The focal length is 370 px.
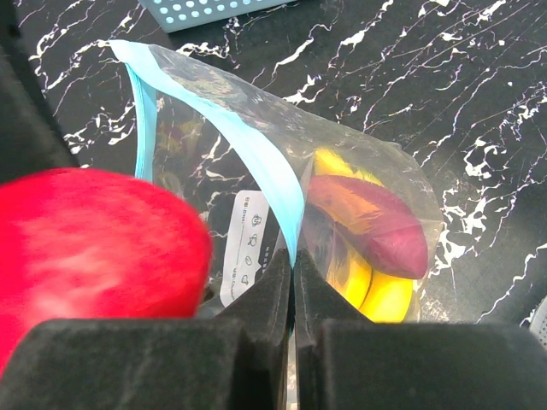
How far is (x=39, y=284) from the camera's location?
0.290 feet

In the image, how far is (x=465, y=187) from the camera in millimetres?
350

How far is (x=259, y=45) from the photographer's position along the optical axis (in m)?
0.422

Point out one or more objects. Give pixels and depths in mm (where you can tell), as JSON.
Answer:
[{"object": "bag", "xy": [199, 94]}, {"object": "zipper", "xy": [255, 158], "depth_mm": 127}]

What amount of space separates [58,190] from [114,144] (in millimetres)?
349

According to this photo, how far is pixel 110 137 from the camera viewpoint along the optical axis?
0.425 metres

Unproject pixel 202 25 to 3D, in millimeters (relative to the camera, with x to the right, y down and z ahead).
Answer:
(-83, -210, 440)

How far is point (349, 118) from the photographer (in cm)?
38.4

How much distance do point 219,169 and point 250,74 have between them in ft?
0.374

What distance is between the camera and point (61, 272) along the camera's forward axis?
0.090 m

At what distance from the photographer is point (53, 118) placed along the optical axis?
0.146 m

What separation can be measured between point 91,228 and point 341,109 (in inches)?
13.10

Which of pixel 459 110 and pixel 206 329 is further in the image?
pixel 459 110

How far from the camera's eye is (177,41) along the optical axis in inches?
17.32

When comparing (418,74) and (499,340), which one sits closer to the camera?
(499,340)

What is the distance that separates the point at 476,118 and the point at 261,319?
36.9 centimetres

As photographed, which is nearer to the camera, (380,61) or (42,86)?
(380,61)

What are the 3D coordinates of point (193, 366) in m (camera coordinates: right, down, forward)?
(-0.007, 0.014, 0.032)
